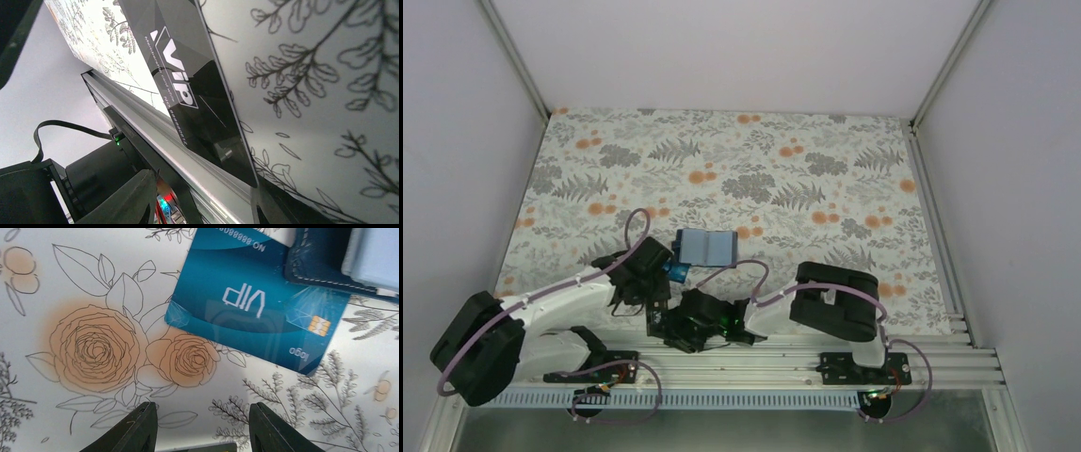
The horizontal and vertical correction to target the black credit card at (189, 81) is 0.006 metres left and 0.047 metres up.
Aligning the TCP with the dark slab at (10, 30) requires a shift to the left.
The distance between the lens and the dark slab at (10, 30) is 0.073 metres.
The black credit card at (189, 81) lies at roughly 0.073 metres from the camera.
